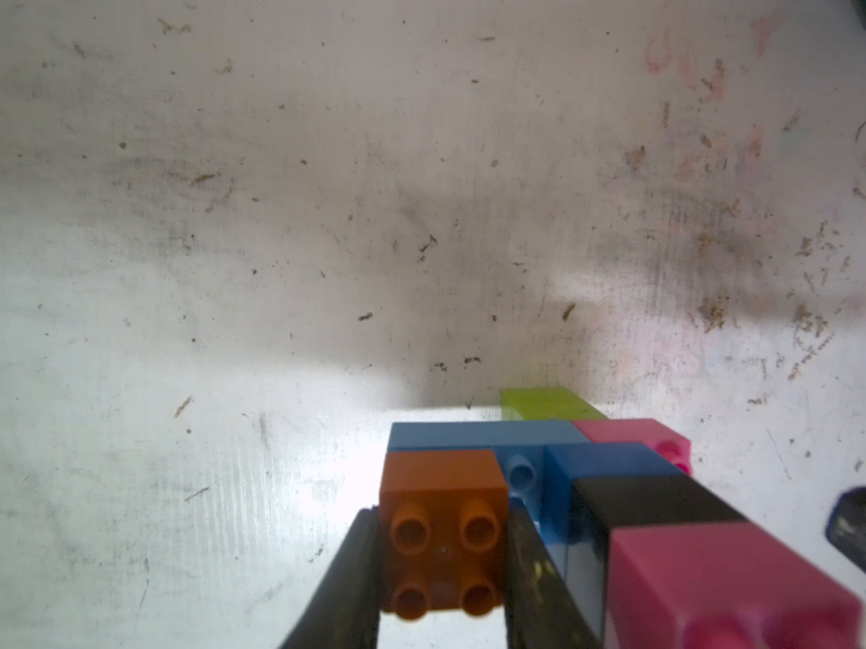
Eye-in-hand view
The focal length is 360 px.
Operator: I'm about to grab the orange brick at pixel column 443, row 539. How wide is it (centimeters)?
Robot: Approximately 2.7 cm
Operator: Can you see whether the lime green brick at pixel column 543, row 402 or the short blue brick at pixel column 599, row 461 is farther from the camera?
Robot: The lime green brick
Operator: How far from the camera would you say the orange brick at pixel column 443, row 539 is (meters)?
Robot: Approximately 0.086 m
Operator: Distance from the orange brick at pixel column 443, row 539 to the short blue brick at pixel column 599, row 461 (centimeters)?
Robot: Approximately 5.5 cm
